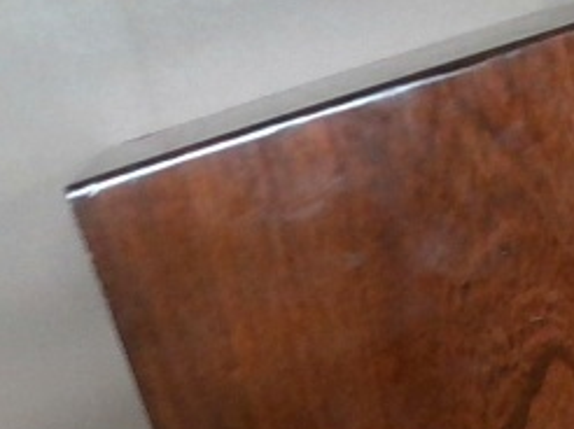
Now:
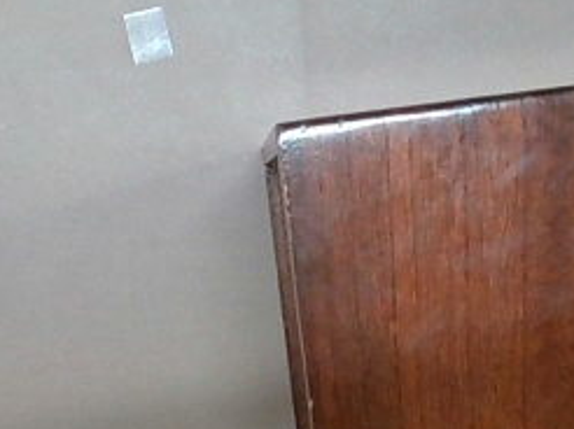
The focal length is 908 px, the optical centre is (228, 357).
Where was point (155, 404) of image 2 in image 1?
out of view
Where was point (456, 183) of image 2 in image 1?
[270, 214]
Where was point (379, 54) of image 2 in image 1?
[212, 27]
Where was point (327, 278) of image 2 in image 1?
[154, 339]
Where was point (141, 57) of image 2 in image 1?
out of view
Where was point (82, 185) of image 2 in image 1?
out of view
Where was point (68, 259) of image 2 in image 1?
out of view
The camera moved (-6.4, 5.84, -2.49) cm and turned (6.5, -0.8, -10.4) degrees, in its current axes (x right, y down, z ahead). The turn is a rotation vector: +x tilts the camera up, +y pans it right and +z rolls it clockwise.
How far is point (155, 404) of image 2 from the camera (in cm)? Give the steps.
Same point in image 1: out of view, so can't triangulate
Depth by eye ≈ 57.7 cm
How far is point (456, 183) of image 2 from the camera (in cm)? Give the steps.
Same point in image 1: (270, 214)
Lens distortion: small
Corrected for the turn = (270, 214) rotated by (-6.5, 0.8, 10.4) degrees = (298, 328)
Disparity in x = 298 - 456 = -158 px
Pixels from centre = 298 - 228 = 70 px
Depth = (focal length · move right - pixels from centre · move ahead) / disparity = (908 · (-6.4) - 70 · (-2.49)) / (-158) = (-5811.2 - (-174.3)) / (-158) = -5636.9 / (-158) = 35.7 cm
